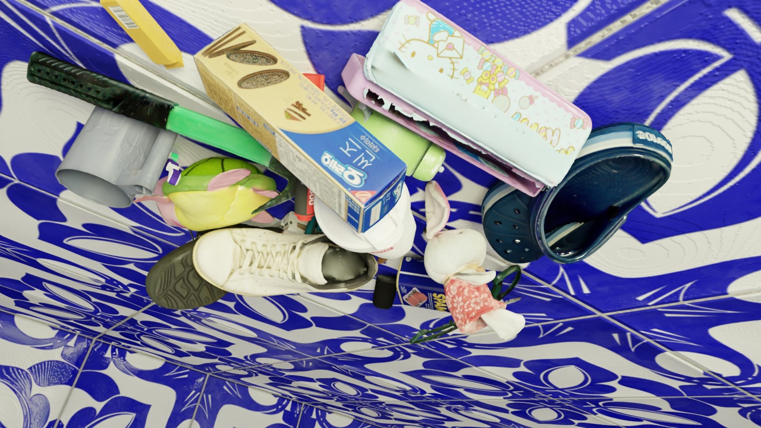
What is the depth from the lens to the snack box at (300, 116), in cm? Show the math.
Edge pixels: (207, 45), (392, 209)
Real size across the line of sight ≈ 21.4 cm
Size in pixels = sqrt((392 - 207)^2 + (209 - 45)^2) = 247 px
Focal length ≈ 550 px
Distance = focal length * real size / size in pixels = 550 * 21.4 / 247 = 47.7 cm
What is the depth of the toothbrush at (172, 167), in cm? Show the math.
Edge pixels: (171, 152), (175, 185)
Real size across the line of sight ≈ 3.8 cm
Size in pixels = sqrt((175 - 171)^2 + (185 - 152)^2) = 33 px
Distance = focal length * real size / size in pixels = 550 * 3.8 / 33 = 63.3 cm
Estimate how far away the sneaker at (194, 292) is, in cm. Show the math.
Edge pixels: (151, 299), (280, 228)
Real size across the line of sight ≈ 21.9 cm
Size in pixels = sqrt((280 - 151)^2 + (299 - 228)^2) = 147 px
Distance = focal length * real size / size in pixels = 550 * 21.9 / 147 = 81.9 cm
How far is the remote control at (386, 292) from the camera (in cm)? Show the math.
Edge pixels: (387, 275), (382, 309)
Real size across the line of sight ≈ 6.2 cm
Size in pixels = sqrt((387 - 382)^2 + (309 - 275)^2) = 34 px
Distance = focal length * real size / size in pixels = 550 * 6.2 / 34 = 100.3 cm
